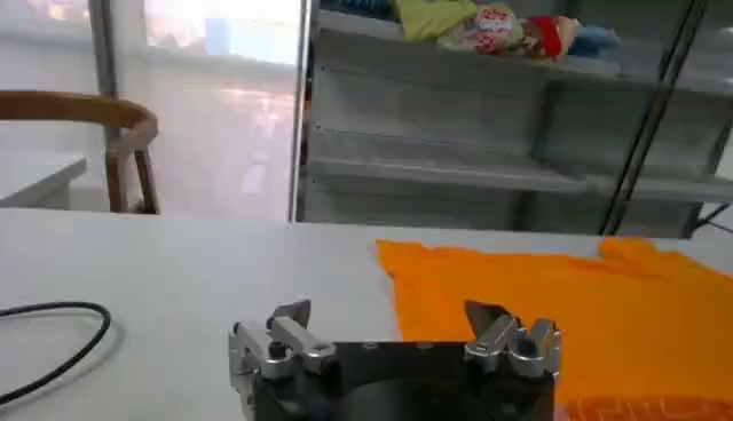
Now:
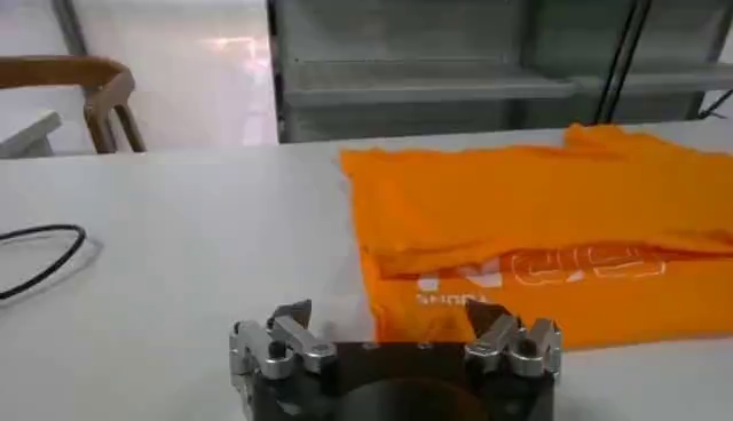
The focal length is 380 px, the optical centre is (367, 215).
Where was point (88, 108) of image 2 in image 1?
[110, 151]
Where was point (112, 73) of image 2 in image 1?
[139, 119]
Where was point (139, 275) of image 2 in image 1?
[165, 379]
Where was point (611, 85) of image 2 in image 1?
[622, 187]
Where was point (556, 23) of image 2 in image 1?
[569, 123]
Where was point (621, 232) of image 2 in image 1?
[688, 377]
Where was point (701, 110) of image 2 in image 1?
[699, 218]
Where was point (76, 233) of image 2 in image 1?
[100, 316]
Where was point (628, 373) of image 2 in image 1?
out of view
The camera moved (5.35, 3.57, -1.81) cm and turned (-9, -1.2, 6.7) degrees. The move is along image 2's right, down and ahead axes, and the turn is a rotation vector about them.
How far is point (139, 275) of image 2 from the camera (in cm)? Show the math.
Match in image 1: (165, 379)
Lens distortion: small
Corrected for the turn = (165, 379) rotated by (9, 1.2, -6.7) degrees = (202, 331)
Shift in x = 202 − 139 = 63 px
Pixels from centre = 202 − 367 = -165 px
Depth = (focal length × move right − pixels from centre × move ahead) ÷ shift = (380 × 5.35 − (-165) × (-1.81)) ÷ 63 = (2033 − 298.65) ÷ 63 = 1734.35 ÷ 63 = 27.5 cm
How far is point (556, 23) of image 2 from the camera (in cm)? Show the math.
Match in image 1: (569, 123)
Lens distortion: small
Corrected for the turn = (569, 123) rotated by (9, 1.2, -6.7) degrees = (575, 30)
Shift in x = 575 − 556 = 19 px
Pixels from centre = 575 − 367 = 208 px
Depth = (focal length × move right − pixels from centre × move ahead) ÷ shift = (380 × 5.35 − 208 × (-1.81)) ÷ 19 = (2033 − (-376.48)) ÷ 19 = 2409.48 ÷ 19 = 126.8 cm
